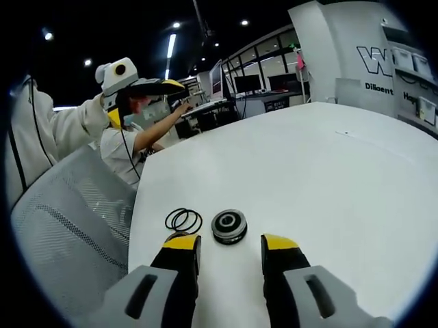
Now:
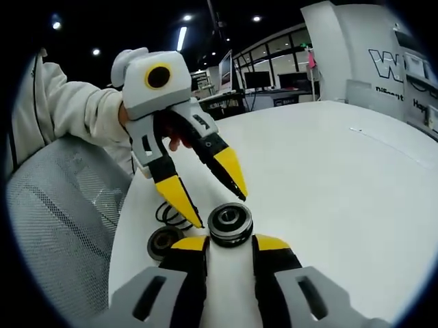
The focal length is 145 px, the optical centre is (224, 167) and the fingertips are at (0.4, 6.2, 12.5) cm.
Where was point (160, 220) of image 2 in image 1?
[170, 227]
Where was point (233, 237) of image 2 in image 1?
[232, 236]
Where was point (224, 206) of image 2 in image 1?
[224, 212]
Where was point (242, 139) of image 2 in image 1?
[236, 147]
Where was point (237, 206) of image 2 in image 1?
[233, 212]
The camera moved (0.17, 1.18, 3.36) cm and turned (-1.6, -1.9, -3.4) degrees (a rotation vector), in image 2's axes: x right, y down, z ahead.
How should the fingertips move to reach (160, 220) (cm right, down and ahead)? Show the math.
Match in image 1: (170, 227)
Lens distortion: large, but it has little effect on this depth
Without the rotation = (170, 227) rotated by (1.6, 1.9, 3.4) degrees = (173, 219)
Parallax in x = 173 - 160 = 13 px
Pixels from centre = 173 - 224 = -51 px
Depth = (focal length * move right - pixels from centre * move ahead) / parallax = (145 * 0.17 - (-51) * 3.36) / 13 = (24.65 - (-171.36)) / 13 = 196.01 / 13 = 15.1 cm
Right of the camera ≈ -7.6 cm
Down from the camera ≈ 6.2 cm
From the fingertips = (right, down, depth) - fingertips = (-7.6, 6.2, 15.1) - (0.4, 6.2, 12.5) = (-8.0, 0.0, 2.6) cm
Would the fingertips close on that exact spot? no
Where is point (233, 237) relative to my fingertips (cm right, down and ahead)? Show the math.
Match in image 1: (232, 236)
Lens distortion: small
Without the rotation = (232, 236) rotated by (1.6, 1.9, 3.4) degrees = (233, 232)
Parallax in y = 232 - 237 = -5 px, too small to triangulate
Depth ≈ 11.1 cm
Right of the camera ≈ 0.7 cm
Down from the camera ≈ 5.9 cm
From the fingertips = (right, down, depth) - fingertips = (0.7, 5.9, 11.1) - (0.4, 6.2, 12.5) = (0.3, -0.3, -1.4) cm
Would the fingertips close on that exact spot? yes
